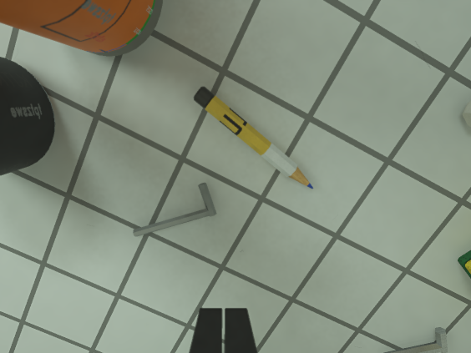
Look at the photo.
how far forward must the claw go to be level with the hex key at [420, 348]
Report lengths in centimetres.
7.9
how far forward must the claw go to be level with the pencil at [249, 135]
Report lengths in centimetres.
7.3
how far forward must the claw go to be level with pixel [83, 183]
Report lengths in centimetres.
8.5
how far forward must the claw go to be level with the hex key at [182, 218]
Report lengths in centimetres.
8.0
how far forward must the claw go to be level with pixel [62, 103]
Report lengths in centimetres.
8.4
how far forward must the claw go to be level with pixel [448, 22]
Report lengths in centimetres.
7.9
